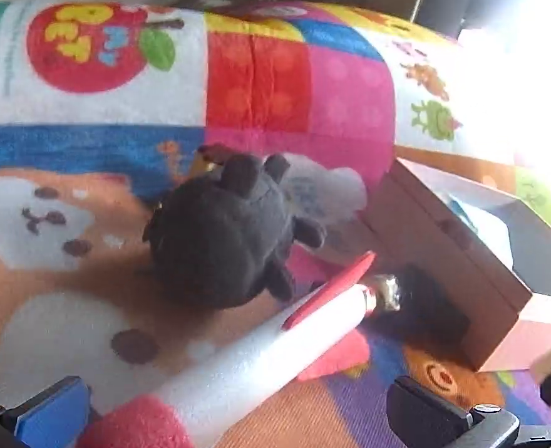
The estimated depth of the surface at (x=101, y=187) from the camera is 32.5 centimetres.
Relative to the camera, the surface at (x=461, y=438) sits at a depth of 8.3 centimetres.
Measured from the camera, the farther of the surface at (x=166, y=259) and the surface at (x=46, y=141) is the surface at (x=46, y=141).
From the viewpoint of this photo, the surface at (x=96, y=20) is 39.0 centimetres away.
